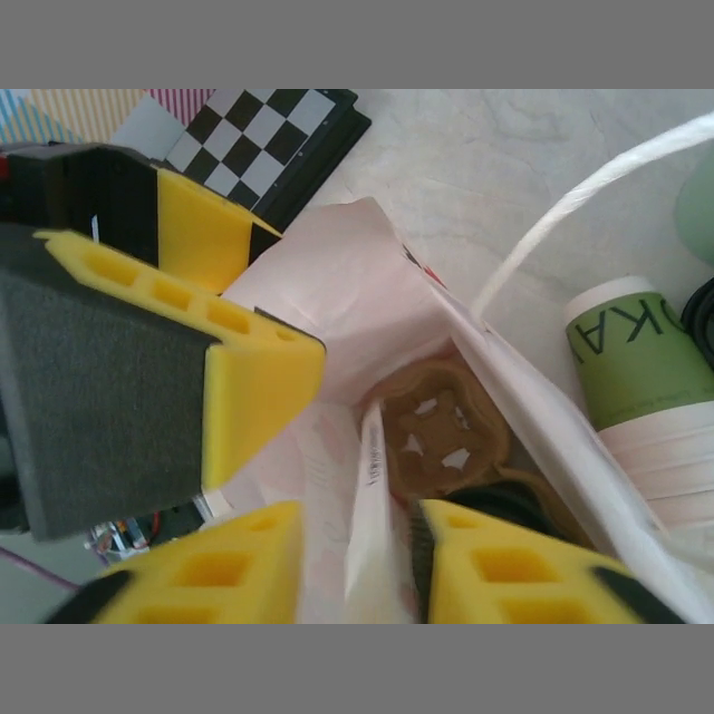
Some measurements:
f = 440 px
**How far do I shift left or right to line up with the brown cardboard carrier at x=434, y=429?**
right: 0.070 m

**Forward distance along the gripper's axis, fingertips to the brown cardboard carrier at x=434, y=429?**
around 0.252 m

